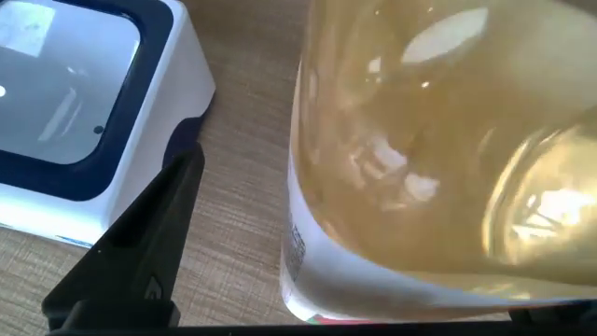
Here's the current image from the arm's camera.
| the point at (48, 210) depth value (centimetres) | 11.6 |
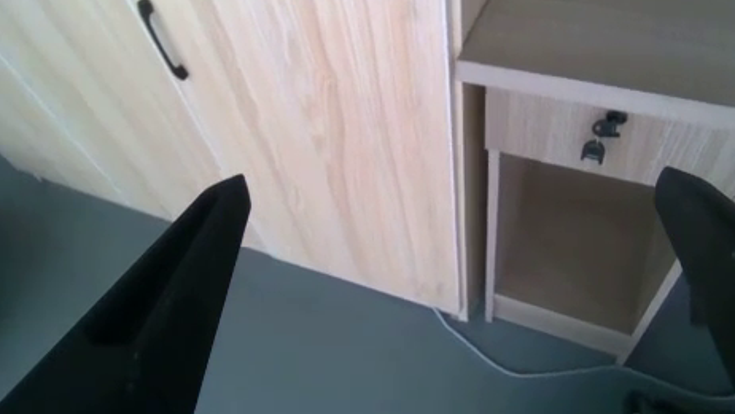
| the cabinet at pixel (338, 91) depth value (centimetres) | 55.6 |
